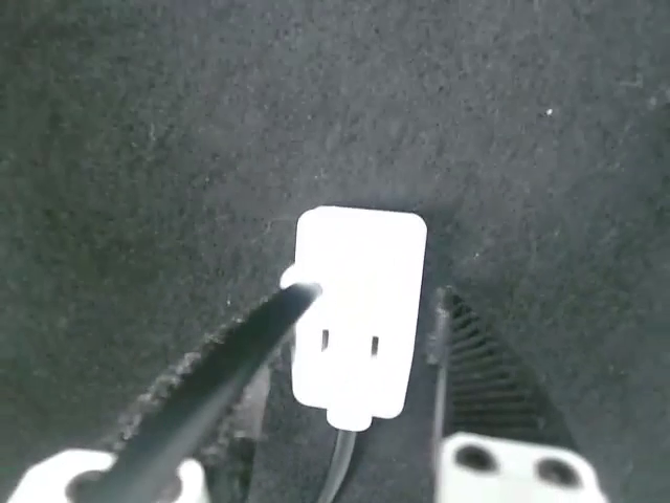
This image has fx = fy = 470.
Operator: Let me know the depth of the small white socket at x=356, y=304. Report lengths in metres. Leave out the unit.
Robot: 0.114
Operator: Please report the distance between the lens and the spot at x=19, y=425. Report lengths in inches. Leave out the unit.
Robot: 5.6
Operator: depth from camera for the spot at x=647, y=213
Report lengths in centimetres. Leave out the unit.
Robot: 12.7
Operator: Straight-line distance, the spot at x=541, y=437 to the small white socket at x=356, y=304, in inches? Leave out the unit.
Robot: 1.9
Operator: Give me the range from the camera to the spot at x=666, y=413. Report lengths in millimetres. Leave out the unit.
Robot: 138
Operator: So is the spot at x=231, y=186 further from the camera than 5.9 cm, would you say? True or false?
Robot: true
